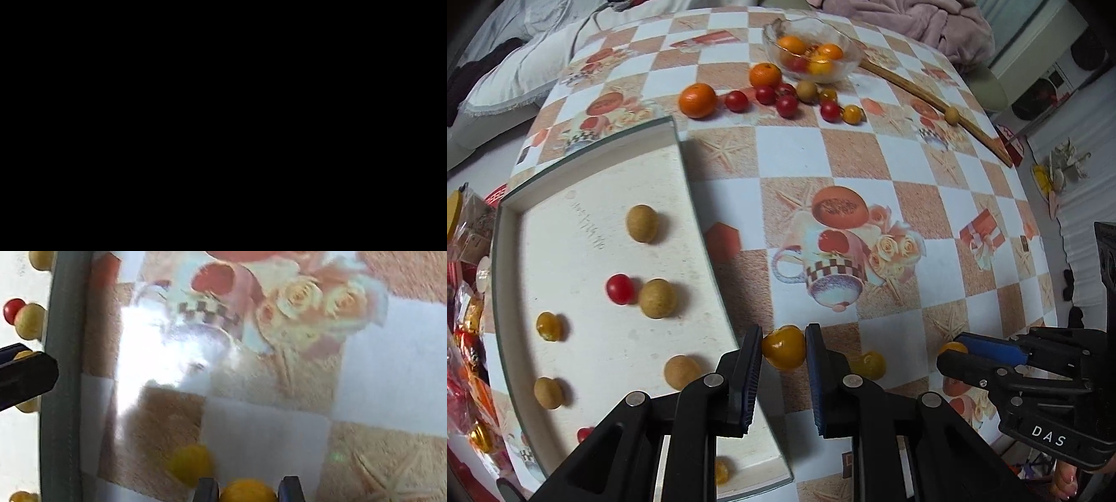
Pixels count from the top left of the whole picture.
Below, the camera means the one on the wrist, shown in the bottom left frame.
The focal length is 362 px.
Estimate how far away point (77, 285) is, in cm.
21.9
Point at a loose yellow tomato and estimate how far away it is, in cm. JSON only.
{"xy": [190, 464], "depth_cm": 16.9}
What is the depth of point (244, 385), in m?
0.18
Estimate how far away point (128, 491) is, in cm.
19.9
